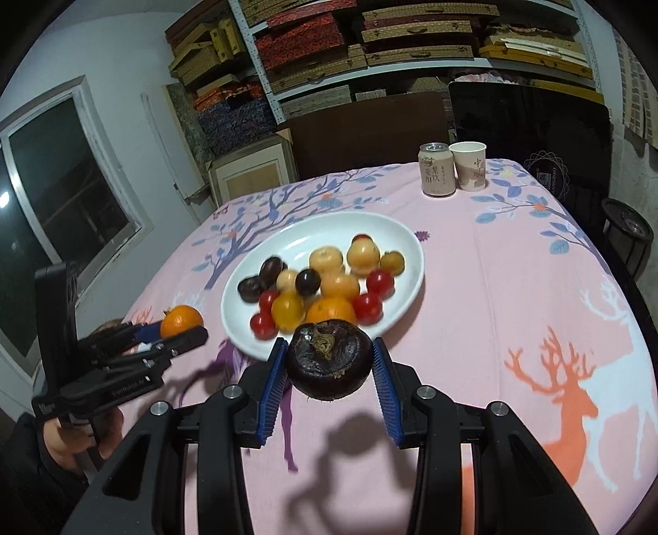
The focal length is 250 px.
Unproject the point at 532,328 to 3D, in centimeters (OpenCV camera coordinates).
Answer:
(19.7, 4.7, 18.6)

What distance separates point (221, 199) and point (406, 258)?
61.39 inches

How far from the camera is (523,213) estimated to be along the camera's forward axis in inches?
12.01

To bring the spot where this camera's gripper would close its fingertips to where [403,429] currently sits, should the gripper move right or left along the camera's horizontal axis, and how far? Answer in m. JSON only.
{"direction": "right", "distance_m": 0.020}

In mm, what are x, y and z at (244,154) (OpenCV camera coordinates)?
(-525, -759, 1332)

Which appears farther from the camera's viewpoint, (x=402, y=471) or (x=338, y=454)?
(x=338, y=454)

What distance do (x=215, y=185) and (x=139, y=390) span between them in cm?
166.1

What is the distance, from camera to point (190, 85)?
3.713ft

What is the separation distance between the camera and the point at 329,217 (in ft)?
1.28

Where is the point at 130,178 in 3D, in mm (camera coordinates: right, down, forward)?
(-1132, -575, 1007)

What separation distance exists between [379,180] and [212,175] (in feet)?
4.53

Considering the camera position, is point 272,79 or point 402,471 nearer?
point 402,471

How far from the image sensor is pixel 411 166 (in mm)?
540

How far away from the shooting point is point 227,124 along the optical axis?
4.357 feet

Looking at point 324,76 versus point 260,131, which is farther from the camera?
point 260,131

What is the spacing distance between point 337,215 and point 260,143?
1.20 metres

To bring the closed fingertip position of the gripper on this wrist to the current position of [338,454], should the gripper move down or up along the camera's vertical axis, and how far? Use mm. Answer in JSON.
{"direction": "down", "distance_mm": 105}

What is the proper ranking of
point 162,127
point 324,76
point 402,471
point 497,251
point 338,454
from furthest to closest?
point 162,127, point 324,76, point 497,251, point 338,454, point 402,471

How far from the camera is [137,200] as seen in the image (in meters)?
1.08

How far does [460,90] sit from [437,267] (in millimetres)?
1050

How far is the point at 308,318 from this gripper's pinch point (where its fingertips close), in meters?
0.11

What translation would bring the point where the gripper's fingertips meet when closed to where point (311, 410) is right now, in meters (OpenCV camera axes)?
(-0.019, 0.082, 0.080)

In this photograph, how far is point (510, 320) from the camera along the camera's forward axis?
0.670 ft

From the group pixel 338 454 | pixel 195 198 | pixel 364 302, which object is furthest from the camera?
pixel 195 198

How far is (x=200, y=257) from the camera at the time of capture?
0.50m

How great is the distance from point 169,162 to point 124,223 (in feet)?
1.53

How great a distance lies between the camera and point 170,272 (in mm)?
490
